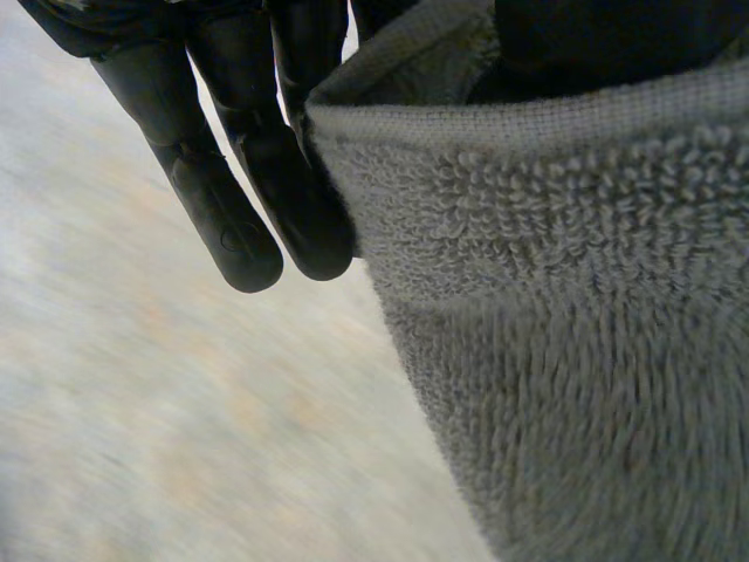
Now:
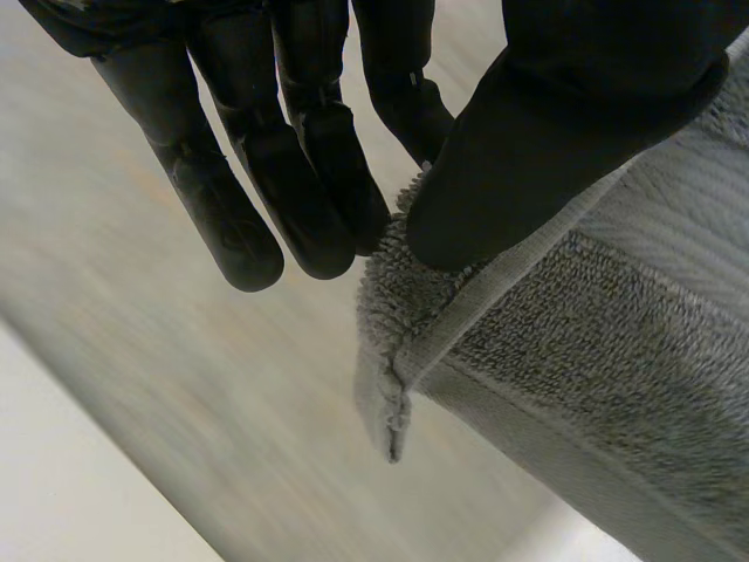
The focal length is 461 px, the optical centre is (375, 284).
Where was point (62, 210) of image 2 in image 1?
[54, 316]
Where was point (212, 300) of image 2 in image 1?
[167, 443]
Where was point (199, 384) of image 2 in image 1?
[123, 536]
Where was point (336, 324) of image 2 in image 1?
[287, 501]
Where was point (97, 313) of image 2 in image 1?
[47, 429]
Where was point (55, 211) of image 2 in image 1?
[47, 315]
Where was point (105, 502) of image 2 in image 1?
out of view
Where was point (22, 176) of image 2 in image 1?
[30, 275]
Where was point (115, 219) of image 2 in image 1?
[100, 336]
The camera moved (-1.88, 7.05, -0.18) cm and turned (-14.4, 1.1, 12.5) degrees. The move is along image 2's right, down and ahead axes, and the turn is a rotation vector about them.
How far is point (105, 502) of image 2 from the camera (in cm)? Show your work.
Match in image 1: out of view, so can't triangulate
Depth by eye ≈ 46.0 cm
